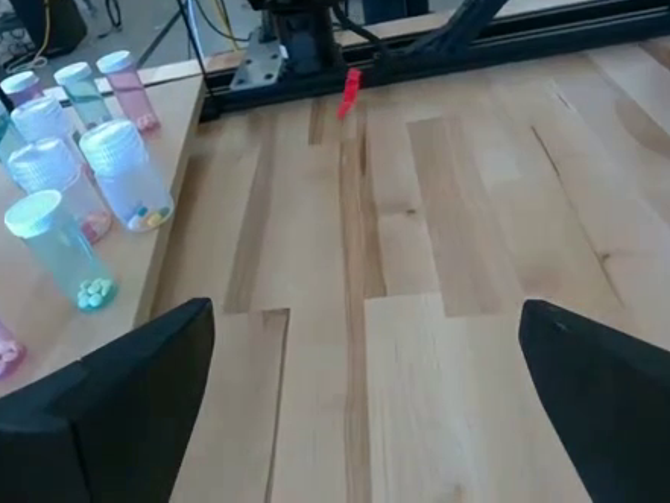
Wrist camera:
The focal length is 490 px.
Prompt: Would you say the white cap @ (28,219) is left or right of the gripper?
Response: left

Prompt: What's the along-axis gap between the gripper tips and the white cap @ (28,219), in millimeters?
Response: about 114mm

